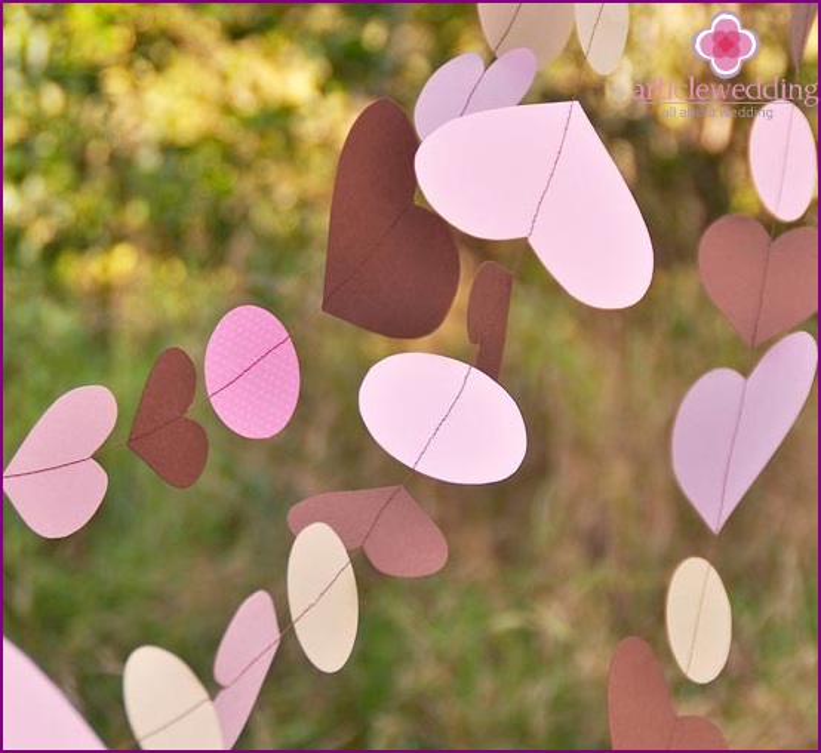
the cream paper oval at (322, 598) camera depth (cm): 55.9
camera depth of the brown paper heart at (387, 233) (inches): 22.8
